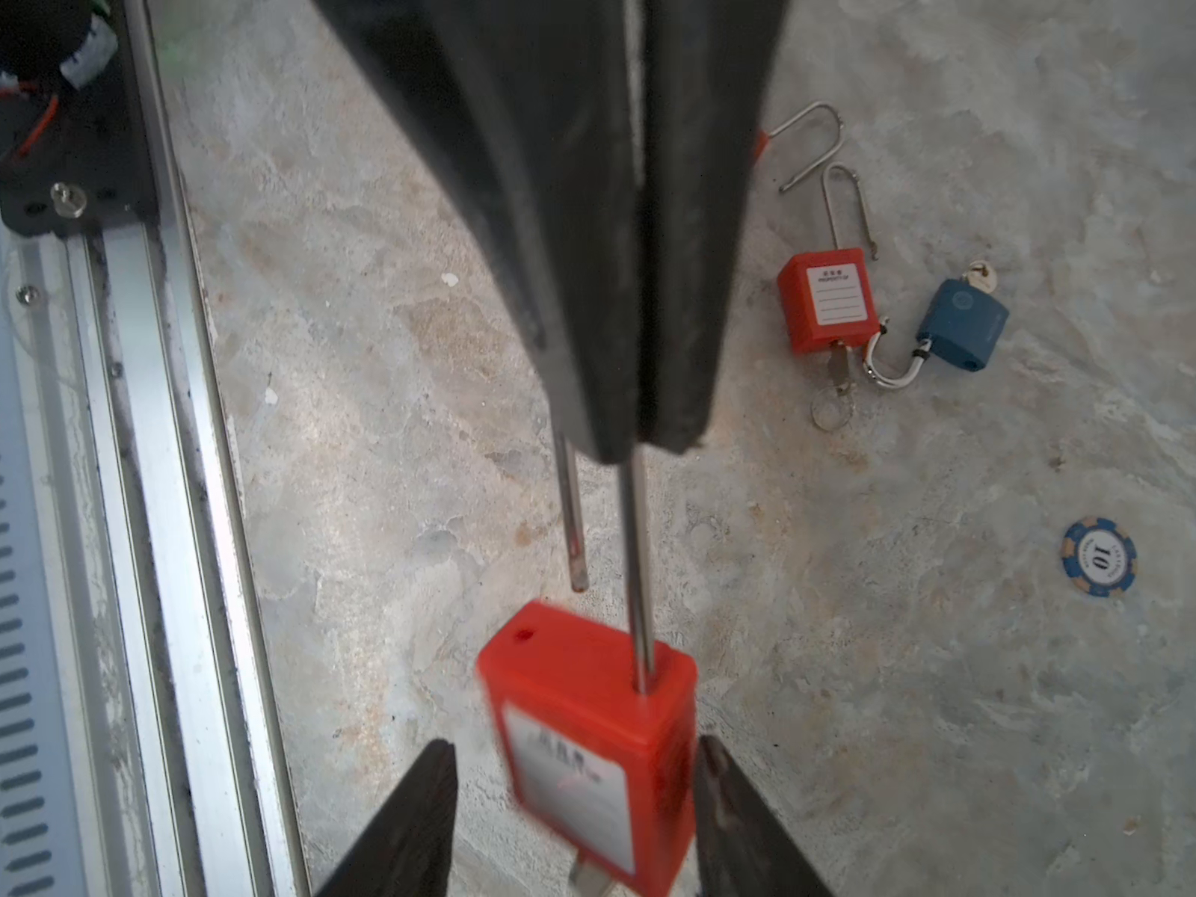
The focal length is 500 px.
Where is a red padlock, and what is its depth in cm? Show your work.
Position in the image: (592, 731)
Opposite edges: (492, 715), (691, 783)
Apparent size = sqrt((691 - 492)**2 + (783 - 715)**2) = 210 px
Real size ~ 3.6 cm
Distance from the camera = focal length * real size / apparent size = 500 * 3.6 / 210 = 8.6 cm
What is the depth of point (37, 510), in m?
0.248
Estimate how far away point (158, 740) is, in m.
0.240
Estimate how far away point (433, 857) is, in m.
0.078
